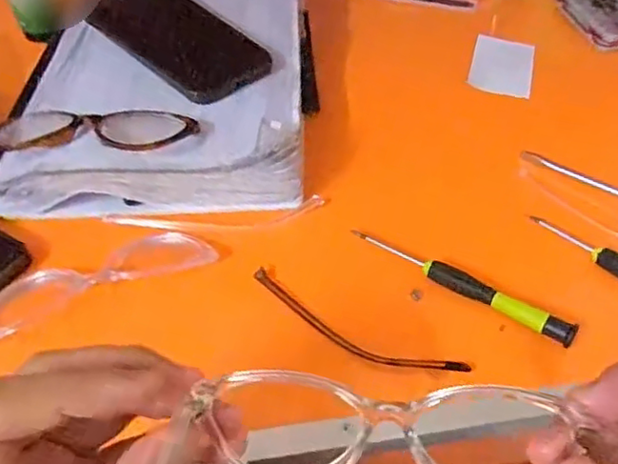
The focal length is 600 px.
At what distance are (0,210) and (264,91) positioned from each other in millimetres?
188

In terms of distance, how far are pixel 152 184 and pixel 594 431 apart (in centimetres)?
30.3

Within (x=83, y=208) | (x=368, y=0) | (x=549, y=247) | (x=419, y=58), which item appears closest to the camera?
(x=549, y=247)

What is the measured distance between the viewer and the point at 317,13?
22.83 inches

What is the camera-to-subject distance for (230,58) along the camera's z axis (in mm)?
454

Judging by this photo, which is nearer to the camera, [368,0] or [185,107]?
[185,107]

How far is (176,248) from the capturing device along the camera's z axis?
0.382 meters

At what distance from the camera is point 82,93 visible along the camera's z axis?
45.7cm

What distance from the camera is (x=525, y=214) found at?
38.4 centimetres

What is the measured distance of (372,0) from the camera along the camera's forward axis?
23.66 inches

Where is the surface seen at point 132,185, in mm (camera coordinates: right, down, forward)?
(-108, -29, 399)

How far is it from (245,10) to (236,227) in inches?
8.03

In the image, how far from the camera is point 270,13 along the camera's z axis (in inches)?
19.87

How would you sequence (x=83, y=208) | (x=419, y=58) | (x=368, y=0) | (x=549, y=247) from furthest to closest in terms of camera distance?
(x=368, y=0), (x=419, y=58), (x=83, y=208), (x=549, y=247)

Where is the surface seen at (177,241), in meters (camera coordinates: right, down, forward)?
(-0.078, 0.006, 0.384)

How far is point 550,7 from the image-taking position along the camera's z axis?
22.21 inches

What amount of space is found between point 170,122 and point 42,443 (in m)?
0.250

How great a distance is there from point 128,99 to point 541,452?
0.365 metres

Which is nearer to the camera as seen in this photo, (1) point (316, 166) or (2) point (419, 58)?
(1) point (316, 166)

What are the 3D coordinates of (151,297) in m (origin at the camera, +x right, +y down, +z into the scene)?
(-0.090, 0.039, 0.369)

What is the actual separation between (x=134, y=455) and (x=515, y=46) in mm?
474

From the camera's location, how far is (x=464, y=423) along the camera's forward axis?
0.994ft

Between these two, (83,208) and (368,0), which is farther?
(368,0)
